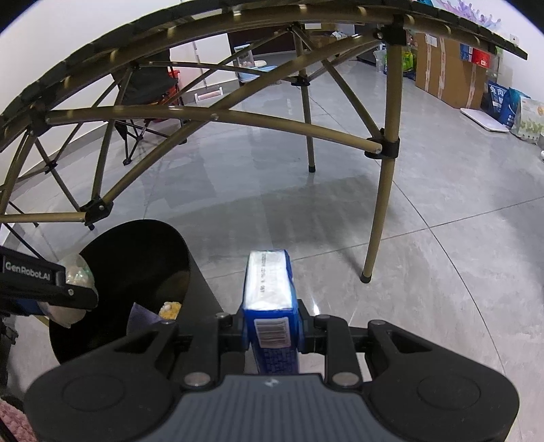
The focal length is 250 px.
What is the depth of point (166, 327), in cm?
8.4
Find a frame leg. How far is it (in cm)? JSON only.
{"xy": [393, 96], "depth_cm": 22.8}
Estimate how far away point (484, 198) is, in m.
0.627
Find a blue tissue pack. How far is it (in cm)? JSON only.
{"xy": [269, 304], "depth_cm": 10.4}
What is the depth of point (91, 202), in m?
0.276
